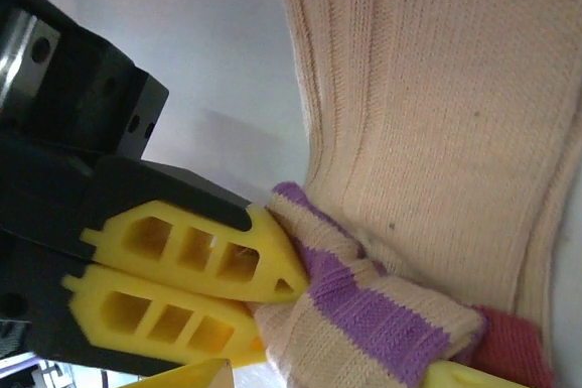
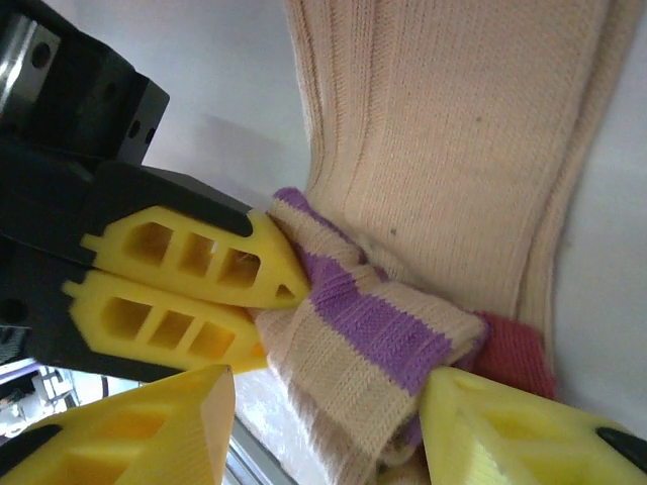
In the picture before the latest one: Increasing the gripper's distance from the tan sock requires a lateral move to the left.
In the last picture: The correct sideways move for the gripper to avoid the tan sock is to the left.
